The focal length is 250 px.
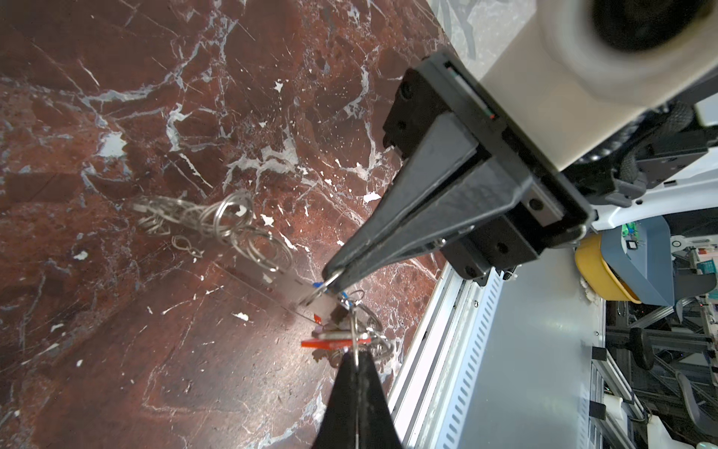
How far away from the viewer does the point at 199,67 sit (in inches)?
9.30

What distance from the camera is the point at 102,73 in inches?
7.71

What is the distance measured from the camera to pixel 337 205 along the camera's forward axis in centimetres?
29.2

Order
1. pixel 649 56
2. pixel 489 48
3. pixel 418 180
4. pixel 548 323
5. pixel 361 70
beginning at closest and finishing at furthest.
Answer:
pixel 649 56 < pixel 418 180 < pixel 361 70 < pixel 548 323 < pixel 489 48

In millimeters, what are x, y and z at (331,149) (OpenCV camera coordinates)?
(-31, -82, 302)

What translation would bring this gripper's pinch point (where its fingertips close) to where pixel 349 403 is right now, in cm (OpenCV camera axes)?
(-0.2, -0.5, -2.5)

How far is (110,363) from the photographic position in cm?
17.0

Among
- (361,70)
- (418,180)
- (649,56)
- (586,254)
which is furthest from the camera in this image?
(586,254)

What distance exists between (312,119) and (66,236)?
226 mm

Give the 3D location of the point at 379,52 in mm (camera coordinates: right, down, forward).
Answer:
(32, -242, 383)

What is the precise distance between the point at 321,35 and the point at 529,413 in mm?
625

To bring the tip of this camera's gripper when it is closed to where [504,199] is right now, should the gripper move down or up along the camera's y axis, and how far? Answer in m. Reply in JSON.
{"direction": "up", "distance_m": 0.059}

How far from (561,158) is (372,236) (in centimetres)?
8.6

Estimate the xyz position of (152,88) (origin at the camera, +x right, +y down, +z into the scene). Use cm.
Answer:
(-17.3, -10.6, 21.3)

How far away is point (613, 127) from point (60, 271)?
298 millimetres

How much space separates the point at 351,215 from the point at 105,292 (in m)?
0.216

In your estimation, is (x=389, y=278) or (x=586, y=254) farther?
(x=586, y=254)

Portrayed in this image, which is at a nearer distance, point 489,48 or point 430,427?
point 430,427

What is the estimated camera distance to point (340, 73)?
33.2 centimetres

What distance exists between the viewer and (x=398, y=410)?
28.6 cm

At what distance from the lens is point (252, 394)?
211mm

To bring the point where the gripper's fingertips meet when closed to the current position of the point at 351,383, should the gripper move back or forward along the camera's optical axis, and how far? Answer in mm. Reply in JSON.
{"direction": "back", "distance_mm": 18}

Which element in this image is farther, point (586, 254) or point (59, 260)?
point (586, 254)

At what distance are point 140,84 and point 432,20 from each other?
19.86 inches

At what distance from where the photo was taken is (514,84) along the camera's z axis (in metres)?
0.103

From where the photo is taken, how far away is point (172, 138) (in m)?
0.214

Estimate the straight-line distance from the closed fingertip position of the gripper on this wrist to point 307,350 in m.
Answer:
0.168
